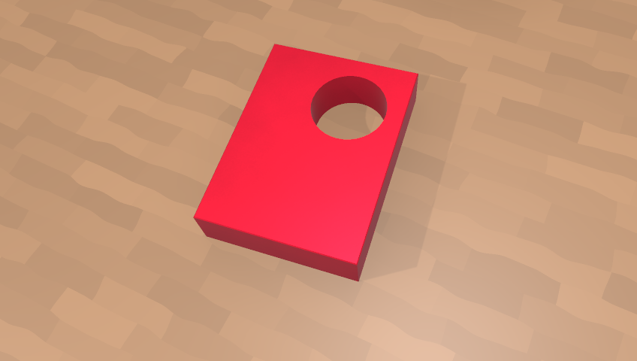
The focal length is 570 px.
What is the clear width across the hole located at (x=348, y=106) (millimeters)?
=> 41
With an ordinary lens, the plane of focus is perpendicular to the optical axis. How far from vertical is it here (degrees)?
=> 62
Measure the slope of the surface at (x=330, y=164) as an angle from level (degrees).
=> 0
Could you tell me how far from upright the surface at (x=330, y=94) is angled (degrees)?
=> 0
